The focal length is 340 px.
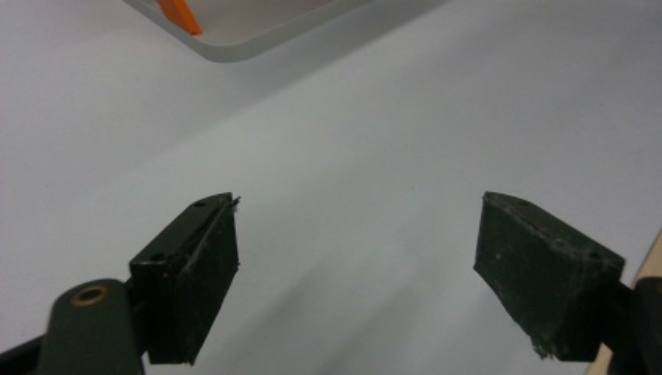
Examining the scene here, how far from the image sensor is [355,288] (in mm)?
129

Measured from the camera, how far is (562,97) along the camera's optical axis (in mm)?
203

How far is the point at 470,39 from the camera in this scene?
247 mm

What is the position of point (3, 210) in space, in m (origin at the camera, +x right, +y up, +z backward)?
(-0.147, -0.010, -0.152)

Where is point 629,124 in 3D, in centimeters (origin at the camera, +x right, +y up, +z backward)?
(16.7, 3.6, -18.8)

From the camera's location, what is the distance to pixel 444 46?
0.241 metres

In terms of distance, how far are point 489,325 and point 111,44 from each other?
294mm

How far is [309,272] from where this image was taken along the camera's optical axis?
13.3cm

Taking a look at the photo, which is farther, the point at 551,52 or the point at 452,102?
the point at 551,52

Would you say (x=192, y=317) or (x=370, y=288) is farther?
(x=370, y=288)

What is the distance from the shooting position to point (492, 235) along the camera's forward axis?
84 millimetres

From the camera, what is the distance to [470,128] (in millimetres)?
185

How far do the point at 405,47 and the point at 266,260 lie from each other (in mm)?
183

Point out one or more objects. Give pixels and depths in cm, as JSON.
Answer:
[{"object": "orange leg", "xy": [183, 17], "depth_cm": 22.5}]

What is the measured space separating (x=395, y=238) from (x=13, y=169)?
0.622 feet

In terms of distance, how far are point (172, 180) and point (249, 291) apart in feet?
0.234

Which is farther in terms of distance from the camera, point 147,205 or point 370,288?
point 147,205

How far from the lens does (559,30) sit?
0.256 metres
